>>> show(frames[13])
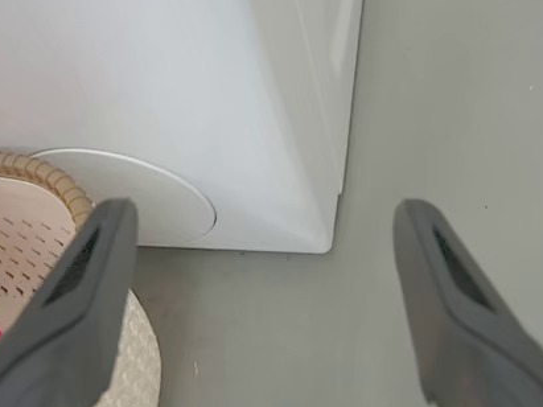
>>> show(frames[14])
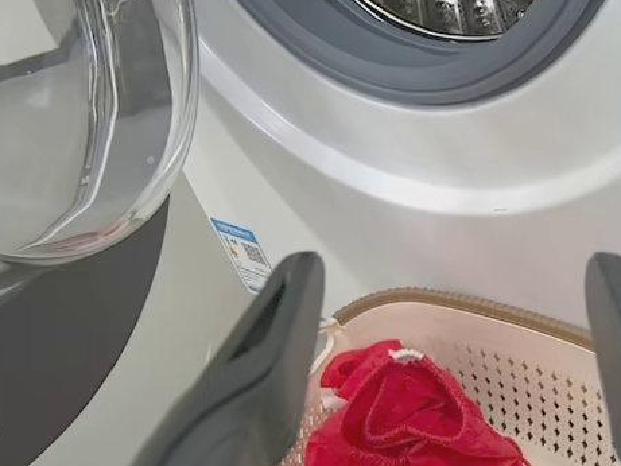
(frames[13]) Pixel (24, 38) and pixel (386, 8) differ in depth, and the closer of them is pixel (24, 38).
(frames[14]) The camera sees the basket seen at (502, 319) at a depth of 503 millimeters.
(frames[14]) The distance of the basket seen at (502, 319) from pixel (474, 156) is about 136 millimeters.
